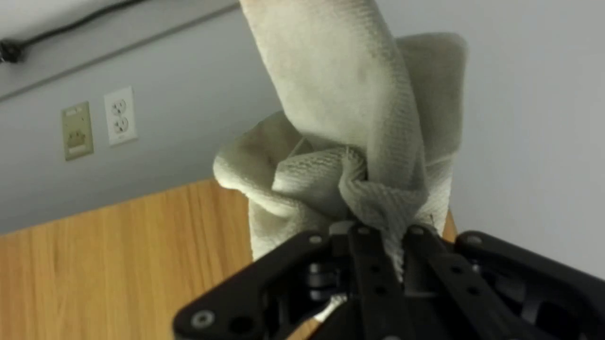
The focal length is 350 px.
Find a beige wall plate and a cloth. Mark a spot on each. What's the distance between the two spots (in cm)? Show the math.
Beige wall plate: at (77, 131), depth ~ 74.2 cm
Cloth: at (341, 85), depth ~ 14.9 cm
Difference across the image ~ 50.2 cm
Depth difference = 74.2 - 14.9 = 59.3 cm
Straight-line distance = sqrt(difference across the image**2 + depth difference**2) = sqrt(50.2**2 + 59.3**2) = 77.7 cm
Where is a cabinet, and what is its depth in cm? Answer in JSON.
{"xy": [118, 264], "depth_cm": 23.1}
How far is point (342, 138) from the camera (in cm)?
15.7
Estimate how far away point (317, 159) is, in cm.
15.2
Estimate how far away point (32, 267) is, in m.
0.251
